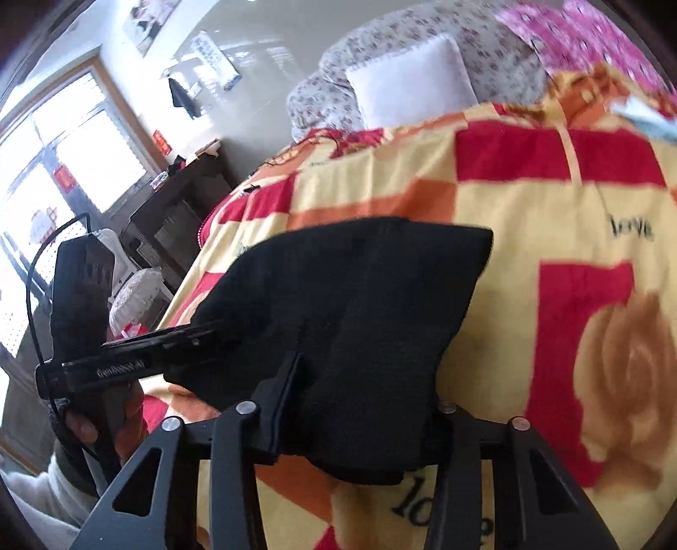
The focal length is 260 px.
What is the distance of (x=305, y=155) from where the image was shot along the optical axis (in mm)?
753

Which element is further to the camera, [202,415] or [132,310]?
[132,310]

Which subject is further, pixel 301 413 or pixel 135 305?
pixel 135 305

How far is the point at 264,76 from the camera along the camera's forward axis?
1.07m

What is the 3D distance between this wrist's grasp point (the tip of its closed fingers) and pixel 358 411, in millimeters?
39

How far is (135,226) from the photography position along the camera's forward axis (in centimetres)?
121.0

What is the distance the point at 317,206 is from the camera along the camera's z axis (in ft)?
1.09

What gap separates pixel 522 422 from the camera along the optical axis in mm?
65

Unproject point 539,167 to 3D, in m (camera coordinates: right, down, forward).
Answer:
(0.189, -0.120, 0.178)

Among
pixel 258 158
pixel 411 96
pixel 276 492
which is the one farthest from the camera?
pixel 258 158

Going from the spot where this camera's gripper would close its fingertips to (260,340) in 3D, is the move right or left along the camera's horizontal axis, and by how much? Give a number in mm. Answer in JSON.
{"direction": "left", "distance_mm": 56}

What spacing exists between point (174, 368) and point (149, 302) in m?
1.78

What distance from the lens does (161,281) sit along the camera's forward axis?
1494 millimetres

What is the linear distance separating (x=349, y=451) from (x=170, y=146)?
110.26 inches

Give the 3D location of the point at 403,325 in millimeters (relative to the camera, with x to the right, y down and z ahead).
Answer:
(27, 16, 116)

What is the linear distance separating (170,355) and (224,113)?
6.338 feet

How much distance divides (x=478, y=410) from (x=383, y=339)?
0.07 m

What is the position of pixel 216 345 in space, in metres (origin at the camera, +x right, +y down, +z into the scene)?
(-0.088, 0.038, 0.163)

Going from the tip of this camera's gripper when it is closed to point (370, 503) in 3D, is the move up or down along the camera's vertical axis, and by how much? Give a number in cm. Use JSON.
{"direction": "down", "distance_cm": 7.6}

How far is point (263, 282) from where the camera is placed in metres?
0.18

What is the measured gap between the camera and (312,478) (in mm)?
125

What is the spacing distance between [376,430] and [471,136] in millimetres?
278

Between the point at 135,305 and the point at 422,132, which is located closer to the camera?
the point at 422,132

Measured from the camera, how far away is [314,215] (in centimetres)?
33.0

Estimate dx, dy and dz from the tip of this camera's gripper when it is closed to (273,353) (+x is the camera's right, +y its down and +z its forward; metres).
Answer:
(-0.044, 0.003, 0.025)

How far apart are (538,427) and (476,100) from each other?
79.5cm

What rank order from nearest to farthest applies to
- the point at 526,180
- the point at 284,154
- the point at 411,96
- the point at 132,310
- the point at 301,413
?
the point at 301,413
the point at 526,180
the point at 411,96
the point at 284,154
the point at 132,310
